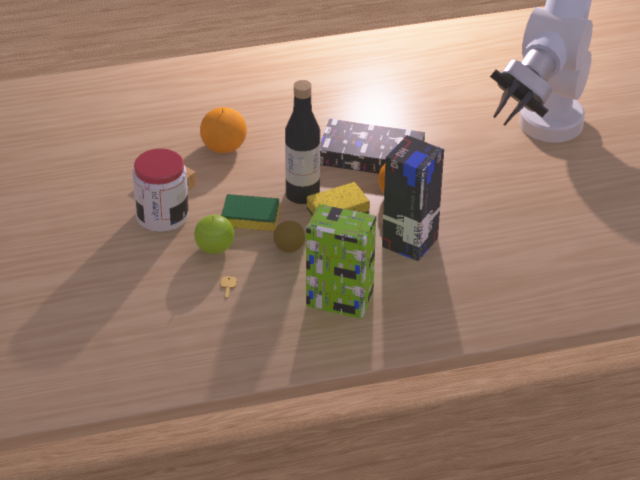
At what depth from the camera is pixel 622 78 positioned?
3177mm

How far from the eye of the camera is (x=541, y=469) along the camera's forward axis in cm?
345.6

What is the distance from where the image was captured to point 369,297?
2692 mm

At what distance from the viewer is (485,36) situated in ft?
10.765

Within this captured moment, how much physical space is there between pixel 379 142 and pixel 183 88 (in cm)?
41.9

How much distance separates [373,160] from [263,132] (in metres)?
0.231

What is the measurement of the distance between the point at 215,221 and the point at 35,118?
0.507 m

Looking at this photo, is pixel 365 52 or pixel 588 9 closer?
pixel 588 9

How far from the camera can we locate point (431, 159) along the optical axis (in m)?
2.673

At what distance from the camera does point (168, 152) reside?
2.804 meters

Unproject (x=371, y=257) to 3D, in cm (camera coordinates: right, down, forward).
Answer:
(8.1, 2.8, 264.0)

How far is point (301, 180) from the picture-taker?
2.854 metres

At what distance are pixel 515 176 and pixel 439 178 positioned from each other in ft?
0.892

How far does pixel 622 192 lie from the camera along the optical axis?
2919 millimetres

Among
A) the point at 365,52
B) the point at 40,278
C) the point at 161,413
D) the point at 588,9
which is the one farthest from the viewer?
the point at 365,52

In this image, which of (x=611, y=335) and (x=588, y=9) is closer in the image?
(x=611, y=335)

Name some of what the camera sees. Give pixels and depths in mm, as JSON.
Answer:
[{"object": "jar", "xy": [160, 190], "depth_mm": 2764}, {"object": "ball", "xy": [289, 236], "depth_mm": 2756}]

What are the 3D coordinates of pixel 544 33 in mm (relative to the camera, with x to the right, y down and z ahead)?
(377, -347, 2810)
